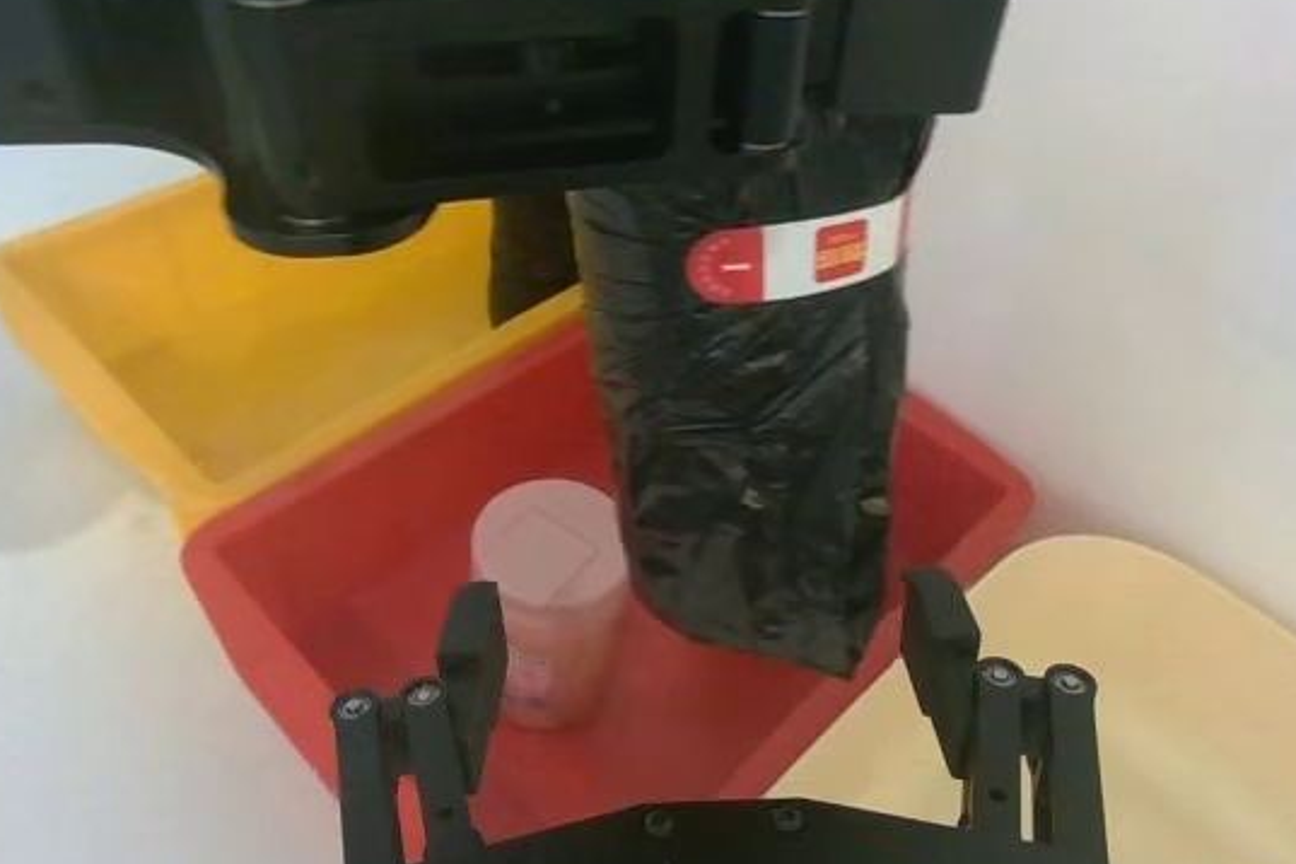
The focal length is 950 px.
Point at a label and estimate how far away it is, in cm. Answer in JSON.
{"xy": [792, 259], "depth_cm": 13.2}
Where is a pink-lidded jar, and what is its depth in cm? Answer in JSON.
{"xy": [546, 536], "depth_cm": 28.9}
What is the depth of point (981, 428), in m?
0.366
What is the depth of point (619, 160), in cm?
10.2
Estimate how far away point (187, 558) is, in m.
0.284
